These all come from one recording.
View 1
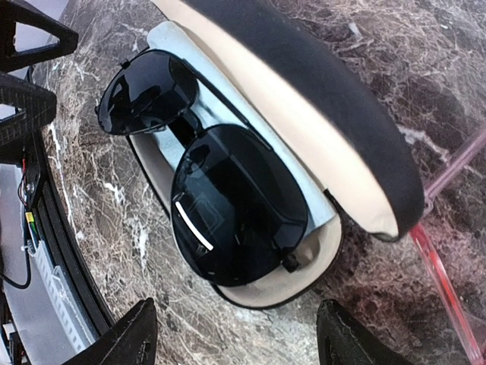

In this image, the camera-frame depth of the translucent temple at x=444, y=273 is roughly 8.0 centimetres.
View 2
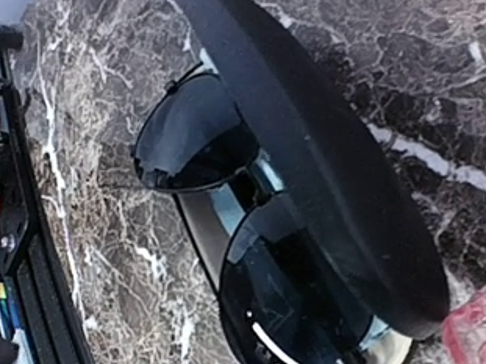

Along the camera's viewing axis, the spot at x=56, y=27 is 43.8 centimetres out.
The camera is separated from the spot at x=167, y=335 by 25.5 centimetres.
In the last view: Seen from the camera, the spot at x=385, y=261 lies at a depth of 10.4 centimetres.
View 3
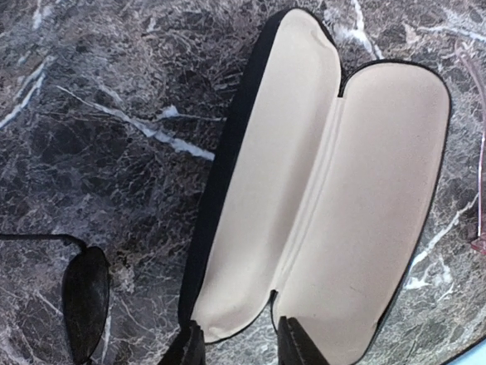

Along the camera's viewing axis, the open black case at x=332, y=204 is 13.7 centimetres out.
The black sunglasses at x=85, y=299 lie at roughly 11.8 centimetres from the camera.
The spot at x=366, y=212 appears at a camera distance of 12.4 centimetres.
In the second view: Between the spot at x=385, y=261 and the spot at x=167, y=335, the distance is 17.5 centimetres.
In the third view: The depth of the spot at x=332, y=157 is 14.1 centimetres.
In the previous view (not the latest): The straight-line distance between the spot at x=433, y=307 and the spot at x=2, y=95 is 48.0 centimetres.
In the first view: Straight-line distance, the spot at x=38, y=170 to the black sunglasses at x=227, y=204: 28.8 centimetres.
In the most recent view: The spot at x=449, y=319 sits 16.4 centimetres from the camera.
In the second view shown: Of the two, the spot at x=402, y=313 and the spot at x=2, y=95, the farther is the spot at x=2, y=95.
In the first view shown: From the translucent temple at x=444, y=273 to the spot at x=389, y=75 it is 8.8 centimetres.
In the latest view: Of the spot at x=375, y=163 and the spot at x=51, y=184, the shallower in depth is the spot at x=375, y=163.
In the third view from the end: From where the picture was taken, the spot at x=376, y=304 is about 9.4 centimetres away.
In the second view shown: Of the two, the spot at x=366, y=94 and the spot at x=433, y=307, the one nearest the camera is the spot at x=433, y=307.
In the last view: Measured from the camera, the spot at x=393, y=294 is 10.7 centimetres away.
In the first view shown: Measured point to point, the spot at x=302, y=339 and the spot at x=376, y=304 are 4.0 centimetres apart.
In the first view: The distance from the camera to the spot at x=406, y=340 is 8.4 centimetres.
